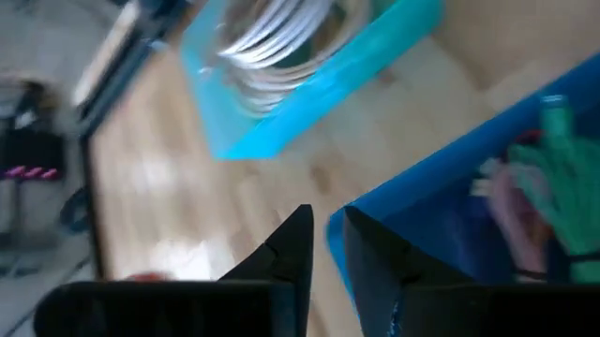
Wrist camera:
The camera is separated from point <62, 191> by one hundred sixteen inches.
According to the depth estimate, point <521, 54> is nine inches from the camera.
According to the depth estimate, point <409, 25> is ten inches from the camera.
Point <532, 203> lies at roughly eight inches from the camera.
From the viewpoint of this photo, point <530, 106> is seven inches away.
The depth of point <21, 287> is one hundred twenty-one inches.
